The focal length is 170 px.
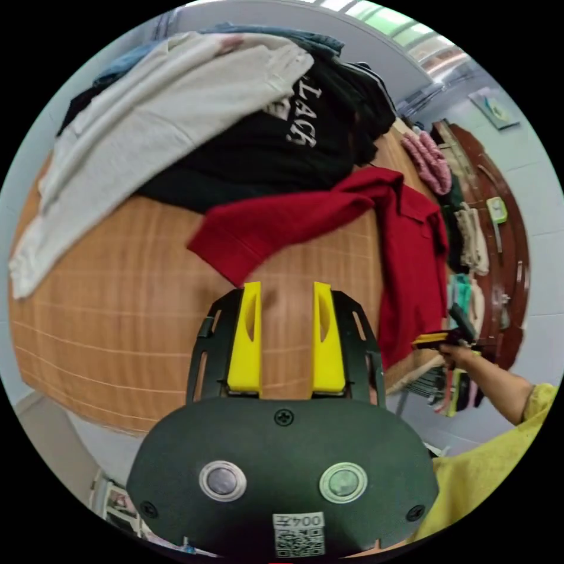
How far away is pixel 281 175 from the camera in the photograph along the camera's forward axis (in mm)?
270

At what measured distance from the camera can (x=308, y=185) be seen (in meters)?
0.305

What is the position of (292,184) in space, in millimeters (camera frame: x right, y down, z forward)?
(21, -188, 293)

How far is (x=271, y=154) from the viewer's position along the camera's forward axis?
248mm

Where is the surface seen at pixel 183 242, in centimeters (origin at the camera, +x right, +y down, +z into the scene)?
(-15.9, -6.5, 23.9)

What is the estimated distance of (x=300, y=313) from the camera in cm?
30.5

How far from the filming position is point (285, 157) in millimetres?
257

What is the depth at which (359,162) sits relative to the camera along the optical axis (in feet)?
1.351

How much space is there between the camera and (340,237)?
360mm

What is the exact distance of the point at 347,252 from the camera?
14.34 inches

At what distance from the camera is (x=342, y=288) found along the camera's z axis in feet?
1.136
